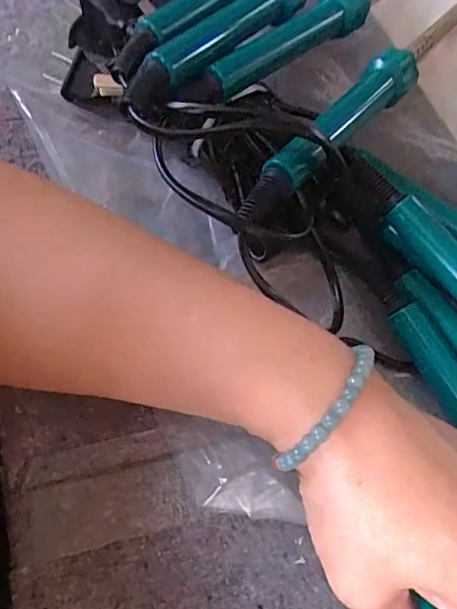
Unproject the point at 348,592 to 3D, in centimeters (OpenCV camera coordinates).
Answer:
(4.1, 9.8, 17.7)

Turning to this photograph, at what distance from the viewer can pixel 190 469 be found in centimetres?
23.7

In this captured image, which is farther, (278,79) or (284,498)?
(278,79)

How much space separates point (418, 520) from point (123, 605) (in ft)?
0.425

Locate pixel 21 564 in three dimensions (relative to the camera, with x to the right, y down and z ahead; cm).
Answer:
(-8.9, 11.1, 22.2)

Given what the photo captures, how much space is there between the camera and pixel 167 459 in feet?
0.787

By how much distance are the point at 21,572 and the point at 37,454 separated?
49 millimetres

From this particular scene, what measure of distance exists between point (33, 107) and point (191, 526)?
0.233m

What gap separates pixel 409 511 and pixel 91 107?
250 millimetres

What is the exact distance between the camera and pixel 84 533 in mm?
227

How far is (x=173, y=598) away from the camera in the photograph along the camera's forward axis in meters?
0.221

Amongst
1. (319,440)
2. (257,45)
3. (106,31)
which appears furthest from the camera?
(106,31)

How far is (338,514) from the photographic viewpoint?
176mm

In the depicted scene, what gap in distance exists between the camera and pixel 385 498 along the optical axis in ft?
0.558

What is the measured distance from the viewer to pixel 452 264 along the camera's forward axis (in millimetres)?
252

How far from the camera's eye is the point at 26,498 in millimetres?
233

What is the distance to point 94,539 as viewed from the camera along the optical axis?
226 millimetres

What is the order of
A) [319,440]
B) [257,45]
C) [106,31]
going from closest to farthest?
[319,440] → [257,45] → [106,31]

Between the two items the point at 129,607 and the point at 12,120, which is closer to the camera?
the point at 129,607

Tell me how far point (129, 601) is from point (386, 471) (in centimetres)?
12.6

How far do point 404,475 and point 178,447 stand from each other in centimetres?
10.6

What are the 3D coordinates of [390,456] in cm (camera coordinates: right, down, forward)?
(5.4, 5.0, 17.4)
